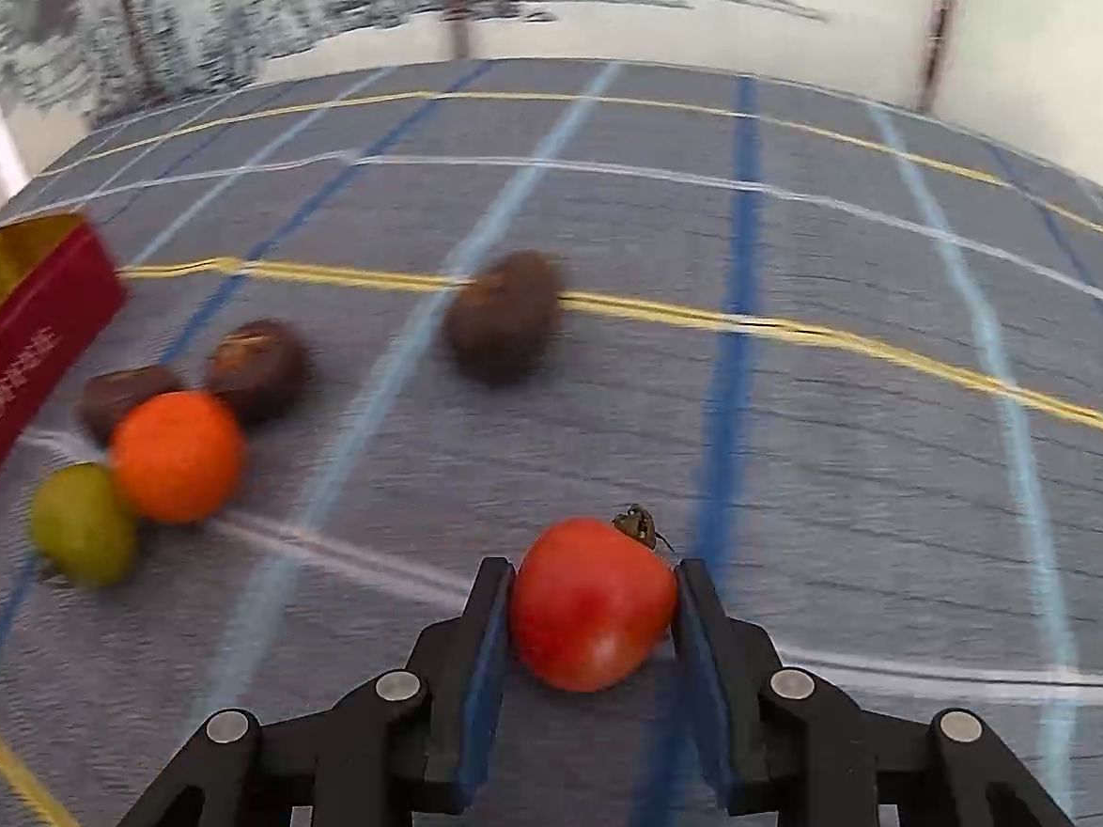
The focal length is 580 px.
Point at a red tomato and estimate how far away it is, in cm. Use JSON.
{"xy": [592, 597], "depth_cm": 9.8}
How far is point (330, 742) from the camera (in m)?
0.06
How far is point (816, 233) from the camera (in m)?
0.23
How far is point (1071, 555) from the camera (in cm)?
12.6
